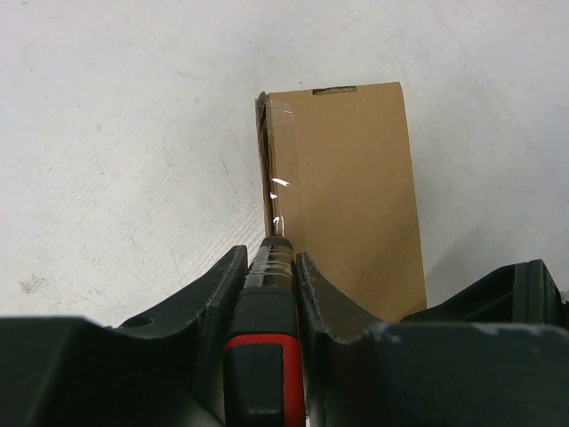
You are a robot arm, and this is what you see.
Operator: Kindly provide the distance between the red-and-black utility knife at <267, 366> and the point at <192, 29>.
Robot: about 29.9cm
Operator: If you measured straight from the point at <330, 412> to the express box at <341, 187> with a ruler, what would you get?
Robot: about 18.6cm
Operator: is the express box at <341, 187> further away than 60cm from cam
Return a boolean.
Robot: false
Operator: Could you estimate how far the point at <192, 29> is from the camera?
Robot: about 29.5cm
